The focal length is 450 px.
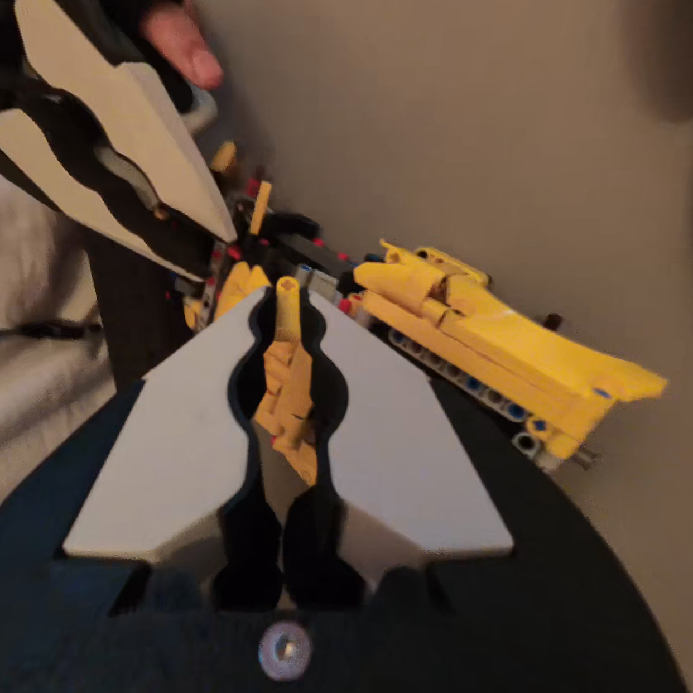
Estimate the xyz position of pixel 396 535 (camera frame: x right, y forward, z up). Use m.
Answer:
(0.007, 0.067, -0.027)

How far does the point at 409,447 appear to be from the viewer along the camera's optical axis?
82 mm

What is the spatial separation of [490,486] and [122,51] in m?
0.159

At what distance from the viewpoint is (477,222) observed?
0.637 ft

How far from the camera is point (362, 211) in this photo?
0.725 feet

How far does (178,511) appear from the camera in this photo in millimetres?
66

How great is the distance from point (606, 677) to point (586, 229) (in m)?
0.155

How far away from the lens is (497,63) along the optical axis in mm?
178

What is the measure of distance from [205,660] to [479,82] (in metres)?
0.204

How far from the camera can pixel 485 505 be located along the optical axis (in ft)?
0.239

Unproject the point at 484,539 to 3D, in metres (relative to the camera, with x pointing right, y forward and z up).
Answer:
(0.019, 0.068, -0.028)

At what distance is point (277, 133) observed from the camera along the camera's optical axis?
238mm

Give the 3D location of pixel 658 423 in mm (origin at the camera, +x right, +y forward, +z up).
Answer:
(110, 177, -28)

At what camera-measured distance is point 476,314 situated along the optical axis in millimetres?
159

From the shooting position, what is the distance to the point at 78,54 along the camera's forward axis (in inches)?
5.26
